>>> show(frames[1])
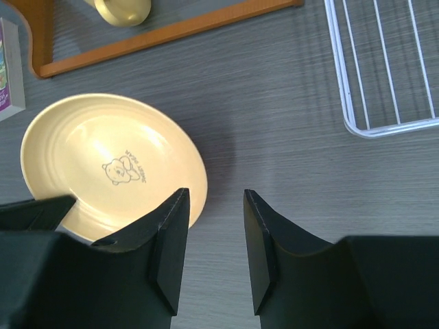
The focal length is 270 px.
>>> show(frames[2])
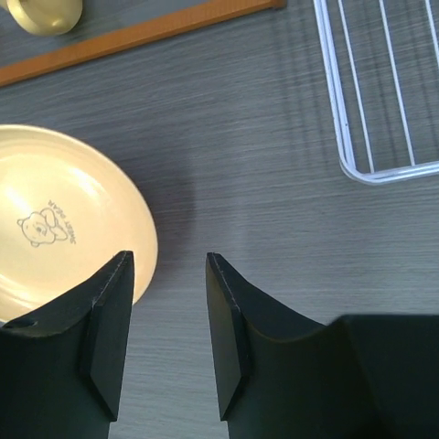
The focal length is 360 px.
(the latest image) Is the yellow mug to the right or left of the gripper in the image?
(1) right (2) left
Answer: (2)
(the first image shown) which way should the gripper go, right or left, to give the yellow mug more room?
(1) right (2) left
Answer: (1)
